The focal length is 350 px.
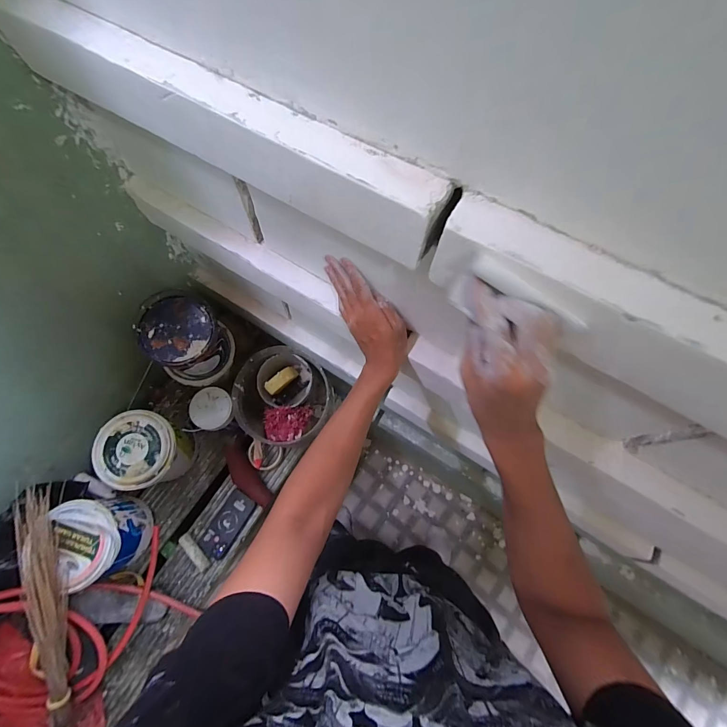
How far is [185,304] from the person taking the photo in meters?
0.753

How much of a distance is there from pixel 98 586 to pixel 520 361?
1.108 m

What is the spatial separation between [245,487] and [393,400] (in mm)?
497

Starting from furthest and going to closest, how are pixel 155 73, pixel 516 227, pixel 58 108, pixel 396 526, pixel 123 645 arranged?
1. pixel 396 526
2. pixel 123 645
3. pixel 58 108
4. pixel 155 73
5. pixel 516 227

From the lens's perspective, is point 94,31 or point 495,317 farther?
point 94,31

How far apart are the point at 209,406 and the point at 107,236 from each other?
436 mm

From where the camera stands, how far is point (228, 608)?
0.301 m

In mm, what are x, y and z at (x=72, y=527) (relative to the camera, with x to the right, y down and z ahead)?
(-621, 349, 739)

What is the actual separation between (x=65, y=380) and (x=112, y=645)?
2.092ft

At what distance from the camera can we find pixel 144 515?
0.908 m

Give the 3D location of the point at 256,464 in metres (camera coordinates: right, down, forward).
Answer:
(-0.295, 0.276, 0.961)

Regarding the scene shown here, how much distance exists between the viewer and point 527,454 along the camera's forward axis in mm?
338

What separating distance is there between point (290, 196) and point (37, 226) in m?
0.515

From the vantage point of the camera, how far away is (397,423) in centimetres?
106.8

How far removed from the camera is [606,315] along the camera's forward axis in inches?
10.41

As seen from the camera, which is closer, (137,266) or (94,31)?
(94,31)

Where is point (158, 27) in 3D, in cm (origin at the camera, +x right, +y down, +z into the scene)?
(-19.8, -32.5, 32.4)

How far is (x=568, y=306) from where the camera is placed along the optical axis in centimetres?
27.4

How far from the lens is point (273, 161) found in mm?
326

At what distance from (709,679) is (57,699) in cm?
202.3

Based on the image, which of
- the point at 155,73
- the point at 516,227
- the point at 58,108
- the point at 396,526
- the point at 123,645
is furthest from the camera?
the point at 396,526

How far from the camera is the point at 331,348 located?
844 mm
